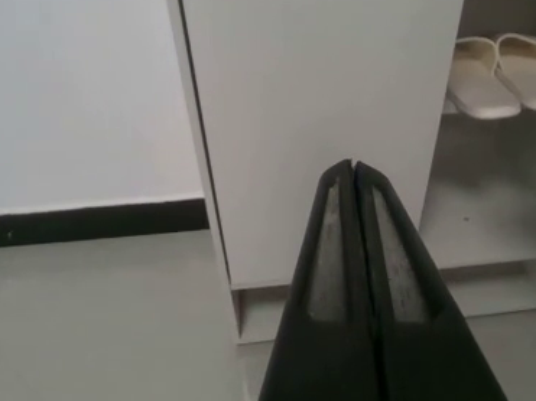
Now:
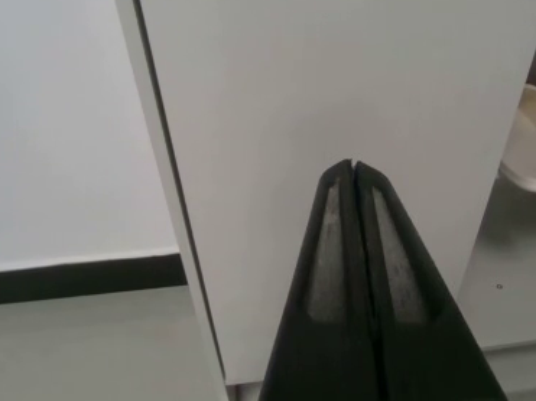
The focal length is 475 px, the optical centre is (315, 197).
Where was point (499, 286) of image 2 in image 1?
[467, 219]
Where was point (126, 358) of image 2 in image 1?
[146, 286]
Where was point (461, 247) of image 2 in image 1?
[423, 160]
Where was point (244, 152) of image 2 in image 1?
[253, 67]
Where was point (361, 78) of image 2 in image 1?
[338, 10]
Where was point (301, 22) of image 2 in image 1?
out of view
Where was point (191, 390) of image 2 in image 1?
[203, 311]
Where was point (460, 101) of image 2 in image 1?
[413, 31]
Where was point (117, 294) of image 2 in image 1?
[138, 237]
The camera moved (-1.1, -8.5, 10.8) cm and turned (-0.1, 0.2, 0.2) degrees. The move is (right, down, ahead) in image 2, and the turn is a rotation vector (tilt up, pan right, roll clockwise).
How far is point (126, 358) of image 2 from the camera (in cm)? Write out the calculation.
Same point in image 1: (146, 286)
Lens distortion: small
With the camera's turn undone = (146, 286) rotated by (0.1, -0.2, -0.2) degrees = (144, 286)
Shift in y = 286 − 358 = -72 px
Pixels from centre = 286 − 197 = 89 px
Depth = (focal length × move down − pixels from centre × move ahead) ÷ shift = (475 × (-8.5) − 89 × 10.8) ÷ (-72) = (-4037.5 − 961.2) ÷ (-72) = -4998.7 ÷ (-72) = 69.4 cm
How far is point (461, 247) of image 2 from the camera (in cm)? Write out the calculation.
Same point in image 1: (423, 160)
Lens distortion: small
With the camera's turn undone = (423, 160) rotated by (0.1, -0.2, -0.2) degrees = (421, 159)
Shift in y = 159 − 247 = -88 px
Pixels from centre = 159 − 197 = -38 px
Depth = (focal length × move down − pixels from centre × move ahead) ÷ shift = (475 × (-8.5) − (-38) × 10.8) ÷ (-88) = (-4037.5 − (-410.4)) ÷ (-88) = -3627.1 ÷ (-88) = 41.2 cm
